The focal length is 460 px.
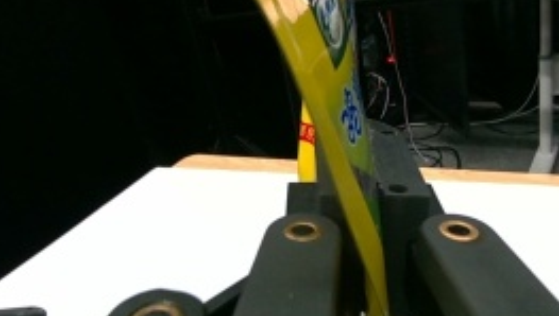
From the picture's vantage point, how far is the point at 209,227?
21.55 inches

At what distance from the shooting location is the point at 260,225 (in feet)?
1.713

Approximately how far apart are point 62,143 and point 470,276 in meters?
1.383

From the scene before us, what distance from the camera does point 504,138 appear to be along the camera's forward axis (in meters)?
1.823

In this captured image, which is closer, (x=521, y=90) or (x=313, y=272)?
(x=313, y=272)

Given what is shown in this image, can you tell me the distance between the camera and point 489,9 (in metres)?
1.823

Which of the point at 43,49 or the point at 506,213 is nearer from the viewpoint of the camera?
the point at 506,213

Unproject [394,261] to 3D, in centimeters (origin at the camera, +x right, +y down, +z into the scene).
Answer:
(2.1, 1.9, 8.2)

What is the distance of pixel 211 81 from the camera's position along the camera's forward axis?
1611 mm

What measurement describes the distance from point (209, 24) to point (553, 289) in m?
1.374

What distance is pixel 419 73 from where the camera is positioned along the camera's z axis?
77.34 inches

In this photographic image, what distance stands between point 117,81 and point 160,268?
3.459ft

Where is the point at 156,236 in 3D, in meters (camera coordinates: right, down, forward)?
(-0.143, 0.092, 0.559)

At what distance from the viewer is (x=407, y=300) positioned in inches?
3.24

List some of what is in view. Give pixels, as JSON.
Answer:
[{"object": "pouch", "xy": [315, 22]}]

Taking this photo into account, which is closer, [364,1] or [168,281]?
[168,281]

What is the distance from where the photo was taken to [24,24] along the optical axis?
1182 millimetres

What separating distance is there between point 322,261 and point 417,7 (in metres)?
1.170
